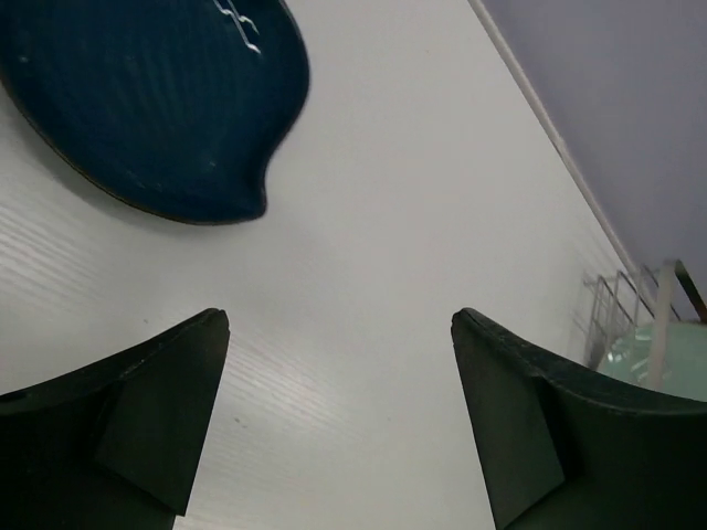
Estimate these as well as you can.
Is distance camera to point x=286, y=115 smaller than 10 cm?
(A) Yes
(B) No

(B)

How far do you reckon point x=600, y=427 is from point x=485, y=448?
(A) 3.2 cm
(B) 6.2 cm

(B)

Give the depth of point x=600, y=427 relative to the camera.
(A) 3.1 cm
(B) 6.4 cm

(B)

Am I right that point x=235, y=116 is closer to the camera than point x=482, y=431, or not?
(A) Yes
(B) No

(B)

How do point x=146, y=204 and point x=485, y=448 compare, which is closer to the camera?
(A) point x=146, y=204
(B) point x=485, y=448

(B)

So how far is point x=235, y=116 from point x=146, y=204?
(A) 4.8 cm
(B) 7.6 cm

(B)

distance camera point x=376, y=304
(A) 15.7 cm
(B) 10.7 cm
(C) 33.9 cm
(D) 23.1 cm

(C)

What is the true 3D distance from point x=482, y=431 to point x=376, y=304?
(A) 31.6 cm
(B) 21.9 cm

(B)

